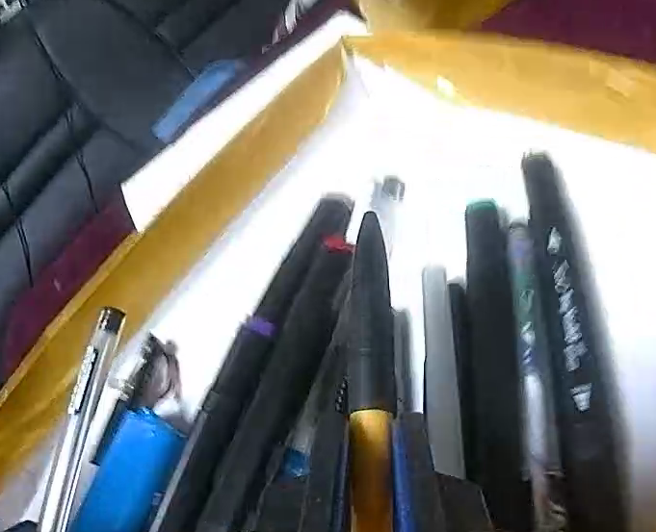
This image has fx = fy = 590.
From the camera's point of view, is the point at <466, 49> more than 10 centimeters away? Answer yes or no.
yes
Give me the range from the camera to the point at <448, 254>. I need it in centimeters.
21.0 centimeters from the camera.
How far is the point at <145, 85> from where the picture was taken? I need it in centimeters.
Estimated at 106.7 centimeters.
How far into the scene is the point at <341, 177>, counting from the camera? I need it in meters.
The camera is 0.265 meters from the point at <341, 177>.
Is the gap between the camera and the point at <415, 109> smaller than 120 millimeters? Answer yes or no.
no
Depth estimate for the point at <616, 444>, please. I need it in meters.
The camera is 0.134 meters from the point at <616, 444>.
